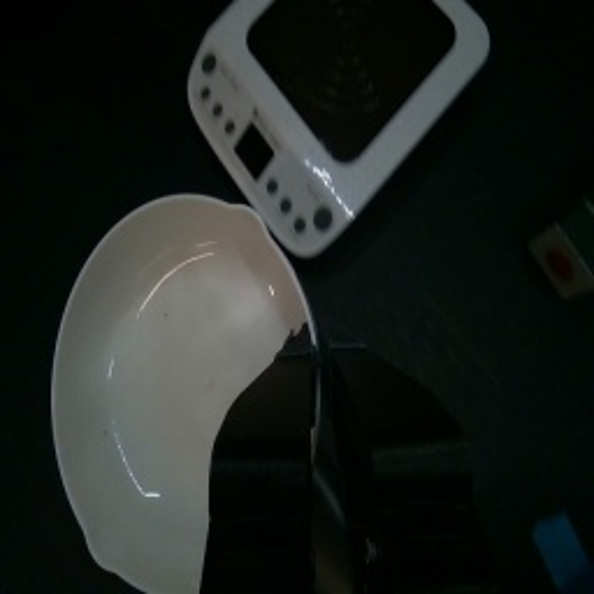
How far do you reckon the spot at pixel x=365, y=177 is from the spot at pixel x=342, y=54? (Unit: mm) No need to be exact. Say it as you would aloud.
Sixty-nine millimetres.
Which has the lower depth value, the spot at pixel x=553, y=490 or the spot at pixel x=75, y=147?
The spot at pixel x=553, y=490.
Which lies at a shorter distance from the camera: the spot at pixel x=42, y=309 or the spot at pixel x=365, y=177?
The spot at pixel x=365, y=177.
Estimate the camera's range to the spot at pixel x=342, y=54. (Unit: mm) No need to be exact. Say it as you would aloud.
Two hundred forty-five millimetres.
